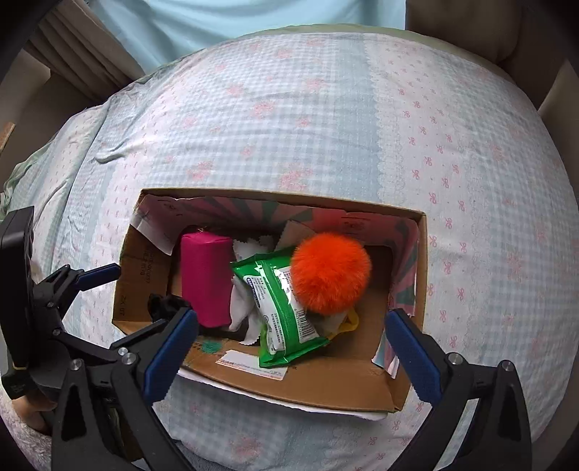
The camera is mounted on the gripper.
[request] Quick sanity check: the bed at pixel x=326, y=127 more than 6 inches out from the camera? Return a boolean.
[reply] True
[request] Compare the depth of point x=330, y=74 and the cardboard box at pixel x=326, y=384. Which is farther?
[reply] Point x=330, y=74.
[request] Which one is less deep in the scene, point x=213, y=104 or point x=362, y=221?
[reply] Point x=362, y=221.
